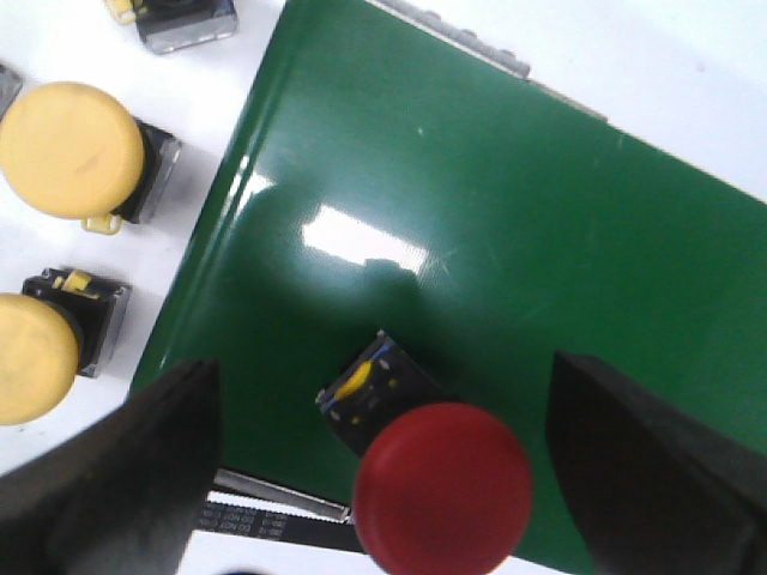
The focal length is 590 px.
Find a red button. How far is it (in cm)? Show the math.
Pixel: (444, 490)
Edges: (355, 488), (531, 488)
Span in the image = 531 - 355 = 176 px
True span ~ 3.6 cm
Depth = focal length * true span / span in the image = 590 * 3.6 / 176 = 12.1 cm
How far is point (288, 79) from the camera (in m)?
0.181
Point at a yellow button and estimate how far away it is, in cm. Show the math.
Pixel: (70, 140)
Edges: (71, 83), (71, 217)
Span in the image = 217 - 83 = 134 px
True span ~ 3.7 cm
Depth = focal length * true span / span in the image = 590 * 3.7 / 134 = 16.3 cm
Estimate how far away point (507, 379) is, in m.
0.203
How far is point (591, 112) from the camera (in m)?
0.199
